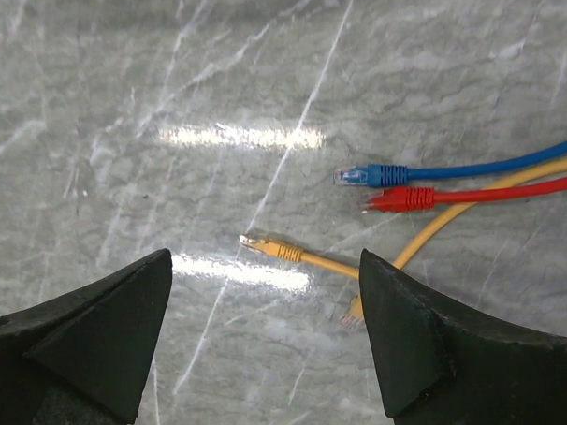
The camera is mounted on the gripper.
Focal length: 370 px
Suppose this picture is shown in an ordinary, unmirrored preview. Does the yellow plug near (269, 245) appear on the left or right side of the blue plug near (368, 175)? Left
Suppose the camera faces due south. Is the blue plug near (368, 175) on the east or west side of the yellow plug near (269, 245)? West
